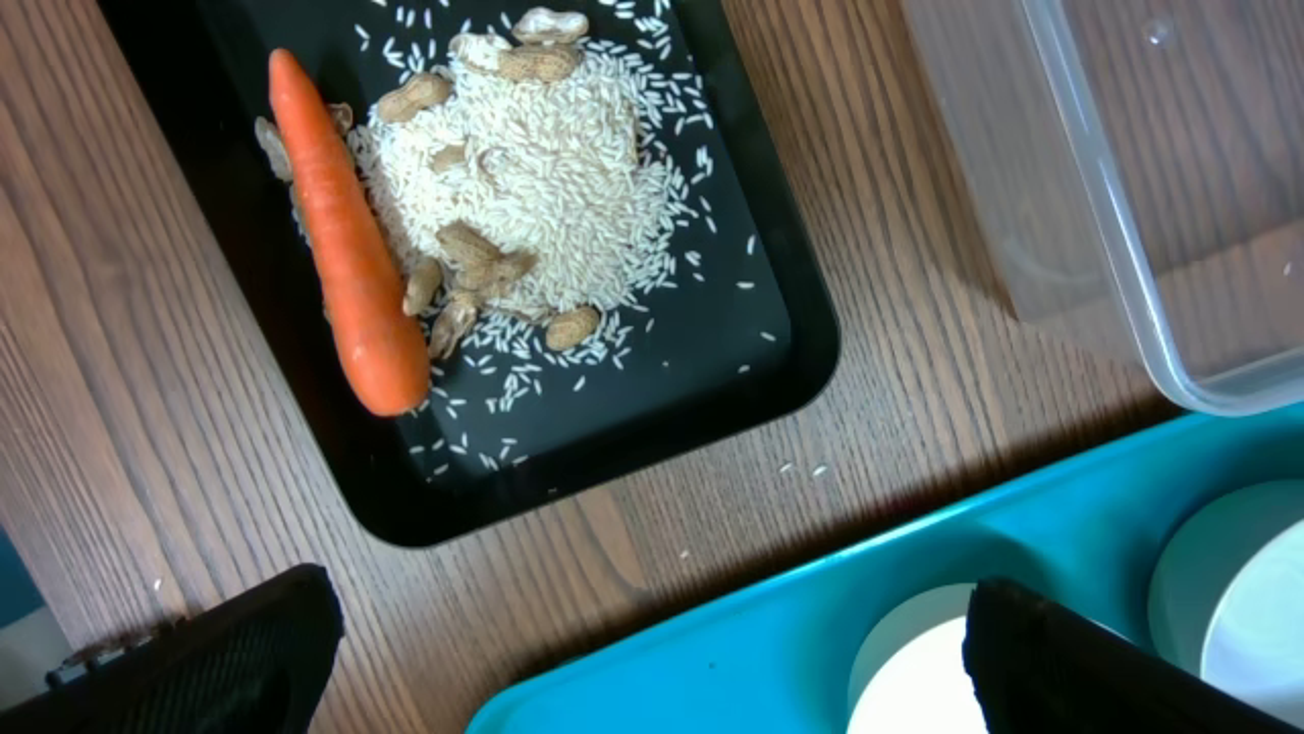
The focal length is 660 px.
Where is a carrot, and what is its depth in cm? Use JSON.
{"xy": [377, 335], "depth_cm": 24.0}
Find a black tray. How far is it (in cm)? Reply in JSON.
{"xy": [663, 406], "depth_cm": 26.8}
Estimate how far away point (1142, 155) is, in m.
0.246
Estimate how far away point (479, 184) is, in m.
0.244
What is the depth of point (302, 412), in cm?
23.3
